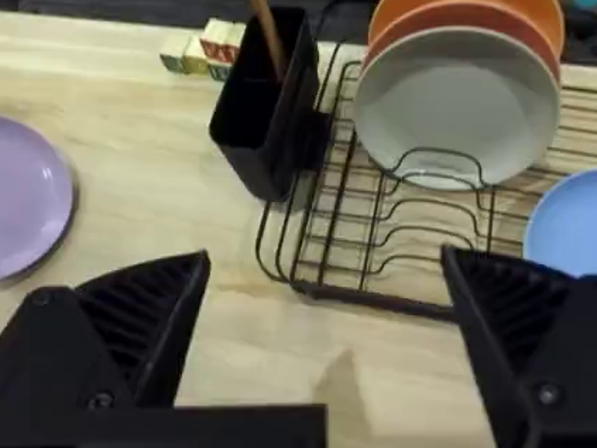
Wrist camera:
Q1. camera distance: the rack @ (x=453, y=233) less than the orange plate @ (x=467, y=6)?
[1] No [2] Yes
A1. 1

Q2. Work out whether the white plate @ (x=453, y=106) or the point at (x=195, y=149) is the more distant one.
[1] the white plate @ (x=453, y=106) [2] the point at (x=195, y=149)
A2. 2

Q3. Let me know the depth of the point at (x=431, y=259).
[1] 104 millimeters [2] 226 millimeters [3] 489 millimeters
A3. 3

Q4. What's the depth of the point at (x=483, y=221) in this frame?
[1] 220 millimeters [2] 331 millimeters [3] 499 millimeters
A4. 3

